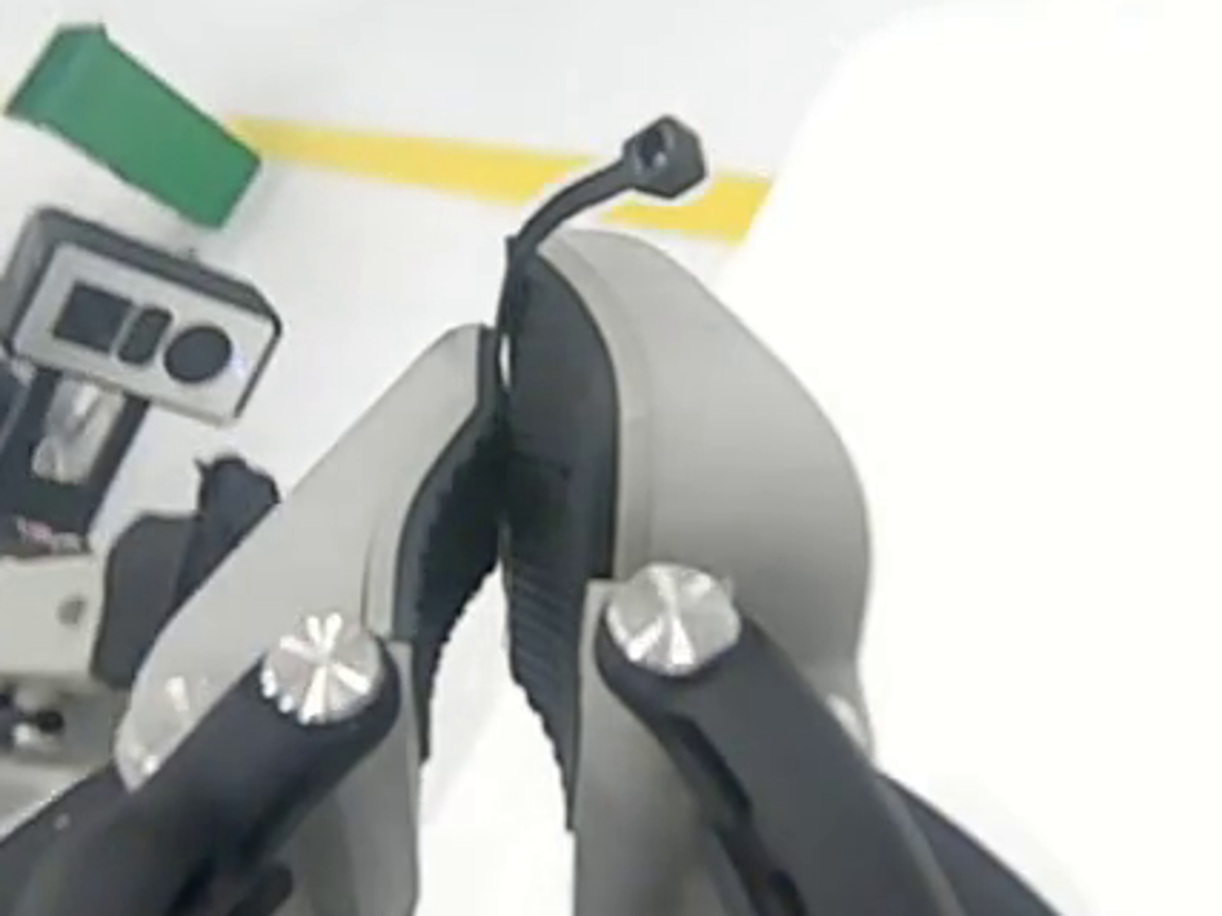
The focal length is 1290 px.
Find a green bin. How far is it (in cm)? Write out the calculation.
Location: (84, 93)
Edge pixels: (35, 60), (248, 184)
Apparent span = sqrt((248 - 35)**2 + (184 - 60)**2) = 246 px
True span ~ 48.6 cm
Distance from the camera = focal length * true span / apparent span = 1290 * 48.6 / 246 = 254.9 cm
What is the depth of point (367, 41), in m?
2.708
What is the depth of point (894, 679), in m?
0.406
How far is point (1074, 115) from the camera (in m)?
0.479
